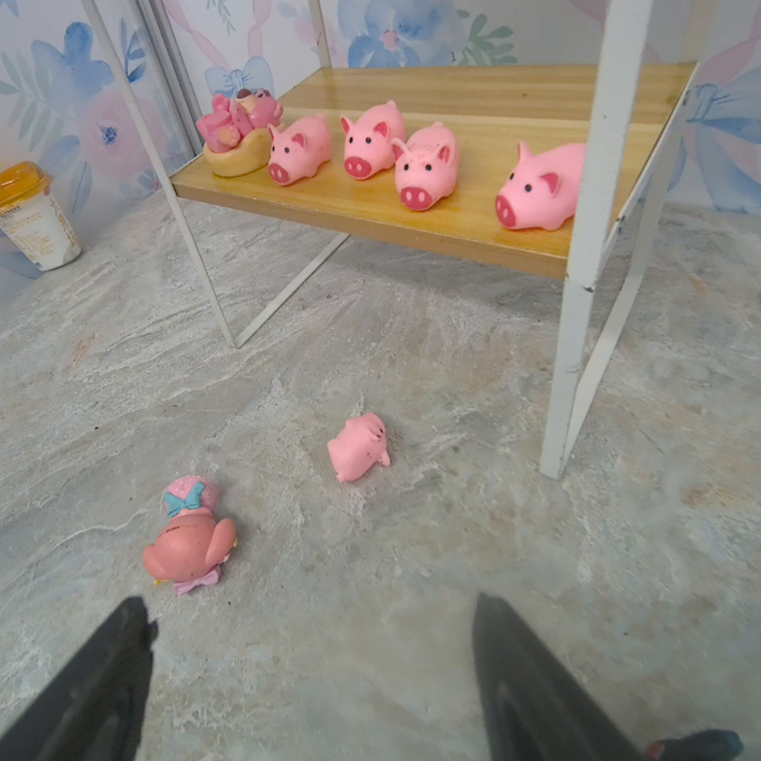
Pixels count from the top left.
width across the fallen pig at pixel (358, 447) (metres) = 0.040
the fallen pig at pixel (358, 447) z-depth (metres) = 0.330
